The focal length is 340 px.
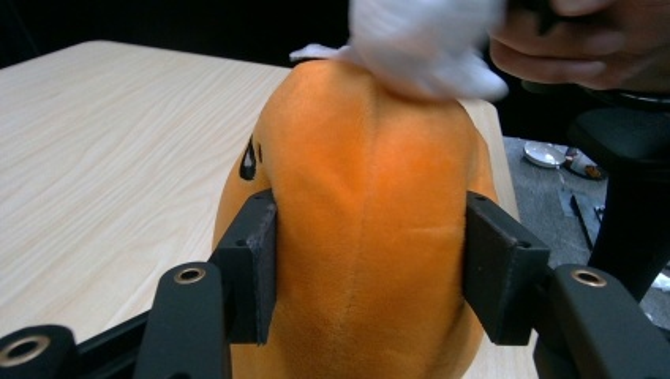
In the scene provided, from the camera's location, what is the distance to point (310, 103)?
9.2 centimetres

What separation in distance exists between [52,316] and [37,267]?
4.2 cm

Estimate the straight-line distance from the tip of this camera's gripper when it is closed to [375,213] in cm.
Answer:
3.1

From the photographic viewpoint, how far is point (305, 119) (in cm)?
9.1

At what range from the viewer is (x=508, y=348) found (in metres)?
0.18

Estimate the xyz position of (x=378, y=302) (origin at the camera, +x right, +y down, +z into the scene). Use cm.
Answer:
(1.0, 2.6, 8.1)

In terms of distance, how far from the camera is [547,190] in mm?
1375

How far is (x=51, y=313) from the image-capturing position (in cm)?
18.3

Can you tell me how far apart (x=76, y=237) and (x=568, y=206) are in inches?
59.81

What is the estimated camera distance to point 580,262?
1.09 meters

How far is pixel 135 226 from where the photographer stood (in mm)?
234

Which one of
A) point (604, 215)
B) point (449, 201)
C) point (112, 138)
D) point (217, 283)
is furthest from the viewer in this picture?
point (604, 215)

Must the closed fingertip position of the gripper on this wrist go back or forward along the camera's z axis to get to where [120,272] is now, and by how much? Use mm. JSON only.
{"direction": "forward", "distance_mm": 91}

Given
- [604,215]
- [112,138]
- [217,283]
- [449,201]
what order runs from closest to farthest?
[217,283]
[449,201]
[112,138]
[604,215]

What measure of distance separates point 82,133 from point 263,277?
336mm

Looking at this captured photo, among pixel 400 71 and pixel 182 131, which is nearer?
pixel 400 71

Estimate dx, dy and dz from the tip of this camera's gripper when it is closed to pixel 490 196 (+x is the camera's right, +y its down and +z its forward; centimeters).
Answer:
(4.3, -0.5, 0.3)

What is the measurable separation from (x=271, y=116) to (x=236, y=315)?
0.175 feet

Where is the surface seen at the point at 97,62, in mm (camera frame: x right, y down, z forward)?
(-318, -171, 455)

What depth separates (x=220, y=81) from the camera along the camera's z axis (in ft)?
1.40

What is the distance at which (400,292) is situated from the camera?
81mm

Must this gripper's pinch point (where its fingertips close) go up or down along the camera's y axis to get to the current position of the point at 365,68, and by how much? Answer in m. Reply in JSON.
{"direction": "up", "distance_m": 0.041}

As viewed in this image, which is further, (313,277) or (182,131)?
(182,131)

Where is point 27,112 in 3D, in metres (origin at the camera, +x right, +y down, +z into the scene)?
(-0.309, -0.077, 0.342)

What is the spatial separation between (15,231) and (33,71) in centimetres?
30.4

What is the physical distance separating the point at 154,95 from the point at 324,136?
14.58 inches
